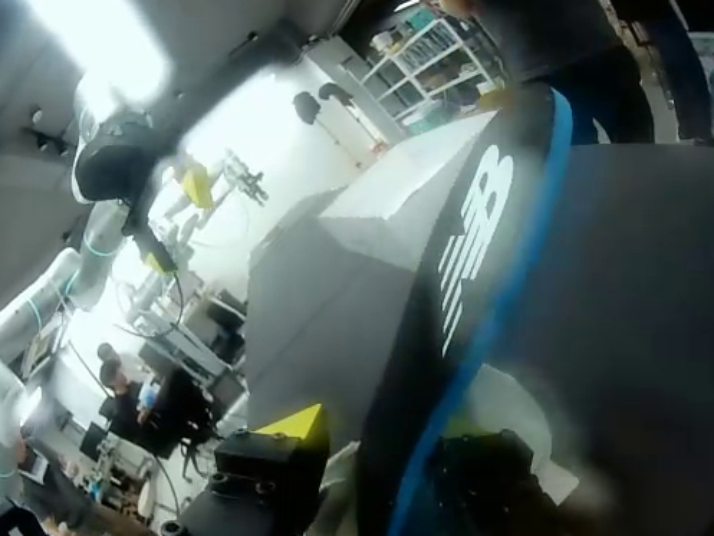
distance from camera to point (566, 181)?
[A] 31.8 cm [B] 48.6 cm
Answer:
A
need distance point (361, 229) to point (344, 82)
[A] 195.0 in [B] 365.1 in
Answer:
A
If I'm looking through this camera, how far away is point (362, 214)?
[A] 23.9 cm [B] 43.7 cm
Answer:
B
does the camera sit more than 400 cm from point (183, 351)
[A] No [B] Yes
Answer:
A
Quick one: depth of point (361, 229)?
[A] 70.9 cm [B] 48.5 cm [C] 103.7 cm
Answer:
B
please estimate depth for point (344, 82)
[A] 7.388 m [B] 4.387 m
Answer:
B
